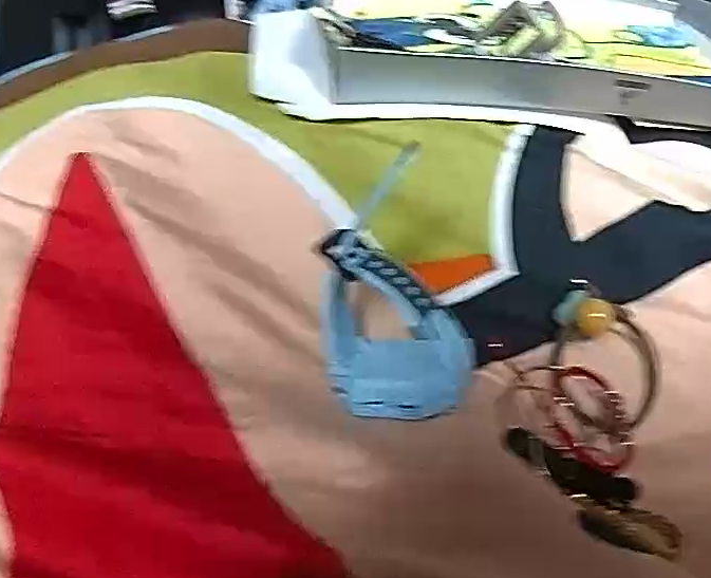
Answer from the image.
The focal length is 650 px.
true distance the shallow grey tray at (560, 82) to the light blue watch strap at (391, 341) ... 20.7 cm
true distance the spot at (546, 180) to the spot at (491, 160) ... 3.2 cm
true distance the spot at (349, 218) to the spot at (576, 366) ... 13.0 cm
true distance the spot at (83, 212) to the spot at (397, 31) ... 29.2 cm
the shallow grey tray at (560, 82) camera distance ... 36.3 cm
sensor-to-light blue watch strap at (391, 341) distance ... 26.2 cm
